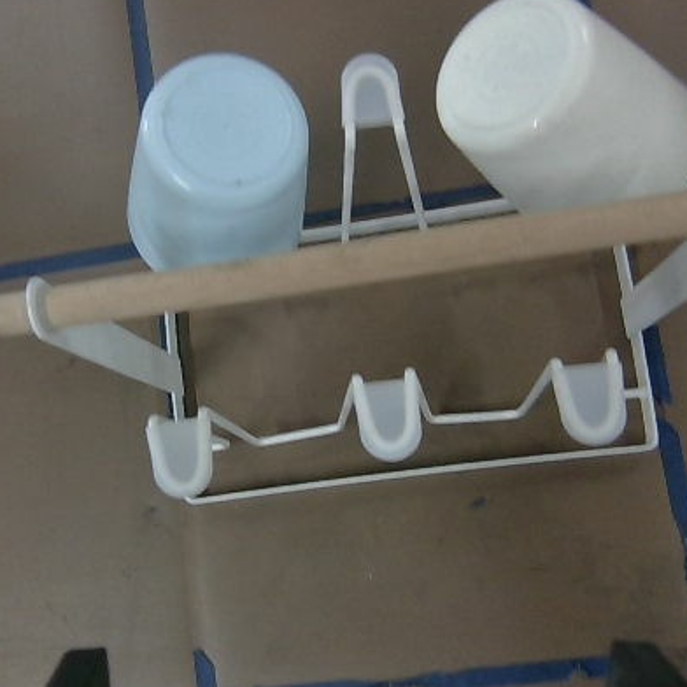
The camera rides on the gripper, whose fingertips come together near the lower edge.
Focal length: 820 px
Tell the distance of the fingers tips to the cup at [561, 111]. [centimeters] Format: JSON
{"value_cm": 19.1}
